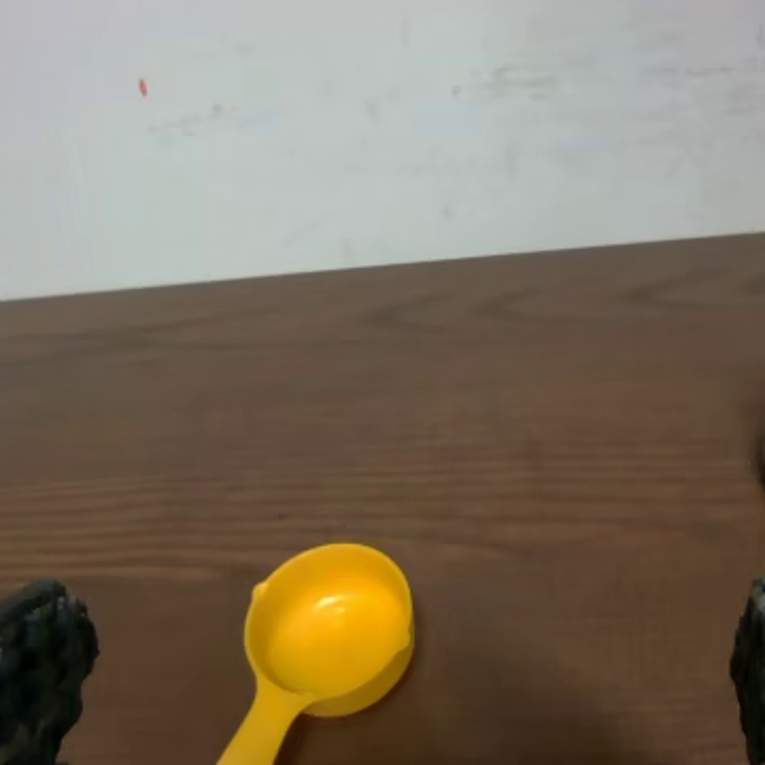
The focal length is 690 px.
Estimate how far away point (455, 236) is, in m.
0.606
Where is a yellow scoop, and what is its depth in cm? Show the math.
Position in the image: (332, 608)
Edge pixels: (248, 646), (400, 675)
Size in the image = sqrt((400 - 248)^2 + (675 - 646)^2) = 155 px
Physical size: about 6.0 cm
Distance from the camera = focal length * physical size / size in the image = 690 * 6.0 / 155 = 26.7 cm
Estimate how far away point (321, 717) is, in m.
0.258
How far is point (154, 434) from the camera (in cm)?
42.4
